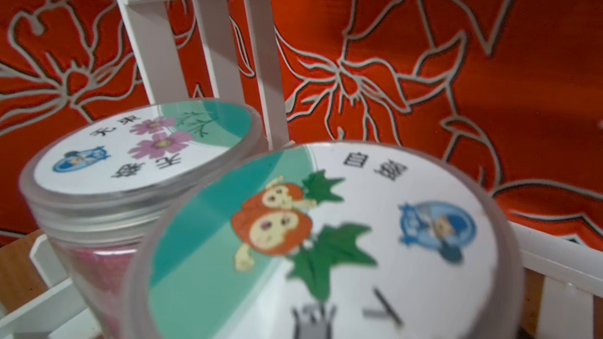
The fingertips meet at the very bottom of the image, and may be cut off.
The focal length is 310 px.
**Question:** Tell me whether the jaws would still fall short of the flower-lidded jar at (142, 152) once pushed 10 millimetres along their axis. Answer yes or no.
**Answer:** yes

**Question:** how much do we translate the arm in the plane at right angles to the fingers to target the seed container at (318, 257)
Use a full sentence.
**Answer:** In the wrist camera view, aligning the jaws with the seed container at (318, 257) takes a move of 3 millimetres left and 39 millimetres up.

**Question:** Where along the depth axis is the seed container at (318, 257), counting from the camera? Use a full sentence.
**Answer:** From the viewpoint of this photo, the seed container at (318, 257) is 65 millimetres away.

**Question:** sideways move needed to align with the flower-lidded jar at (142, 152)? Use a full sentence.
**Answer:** Centering the tool tip on the flower-lidded jar at (142, 152) calls for a sideways translation of 69 millimetres left.

